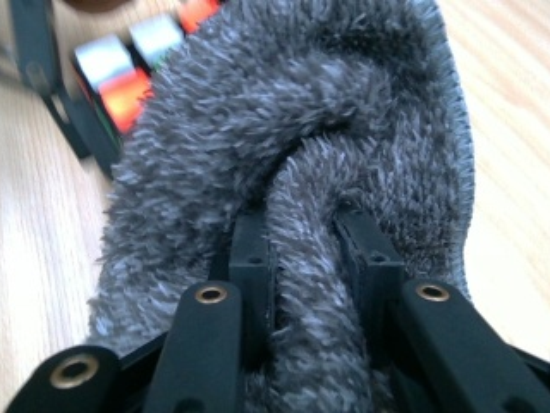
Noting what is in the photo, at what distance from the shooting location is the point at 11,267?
0.559 feet

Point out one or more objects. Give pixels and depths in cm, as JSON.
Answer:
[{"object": "fuzzy grey cloth", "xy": [310, 110], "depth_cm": 8.7}]

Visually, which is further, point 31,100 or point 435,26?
point 31,100

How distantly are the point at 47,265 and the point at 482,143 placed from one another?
263 millimetres

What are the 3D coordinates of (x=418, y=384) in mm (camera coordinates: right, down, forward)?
(24, 30, 62)

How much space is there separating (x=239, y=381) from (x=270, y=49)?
71mm

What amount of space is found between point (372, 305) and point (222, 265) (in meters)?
0.034

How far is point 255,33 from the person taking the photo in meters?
0.086

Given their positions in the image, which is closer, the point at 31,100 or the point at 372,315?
the point at 372,315

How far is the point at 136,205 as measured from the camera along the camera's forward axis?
86 mm

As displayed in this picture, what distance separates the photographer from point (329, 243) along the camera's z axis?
85 millimetres

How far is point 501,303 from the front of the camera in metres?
0.187

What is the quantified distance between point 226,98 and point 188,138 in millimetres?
13

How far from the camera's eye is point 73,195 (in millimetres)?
194

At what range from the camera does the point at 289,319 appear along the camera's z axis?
77 millimetres

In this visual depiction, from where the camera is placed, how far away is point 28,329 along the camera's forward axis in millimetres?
158

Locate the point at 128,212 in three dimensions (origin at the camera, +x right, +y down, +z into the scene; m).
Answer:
(-0.034, 0.001, 0.086)

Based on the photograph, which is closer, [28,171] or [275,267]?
[275,267]
